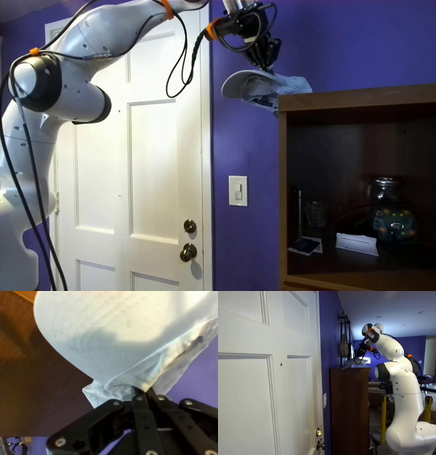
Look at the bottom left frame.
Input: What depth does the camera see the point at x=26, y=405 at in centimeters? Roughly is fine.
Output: 28 cm
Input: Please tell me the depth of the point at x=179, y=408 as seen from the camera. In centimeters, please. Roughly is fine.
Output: 12 cm
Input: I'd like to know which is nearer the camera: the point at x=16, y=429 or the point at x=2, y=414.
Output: the point at x=2, y=414
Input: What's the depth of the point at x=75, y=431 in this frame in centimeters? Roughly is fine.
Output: 9 cm
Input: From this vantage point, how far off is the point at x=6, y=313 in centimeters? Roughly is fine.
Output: 15 cm
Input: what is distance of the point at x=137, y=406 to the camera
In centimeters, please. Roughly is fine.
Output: 12 cm
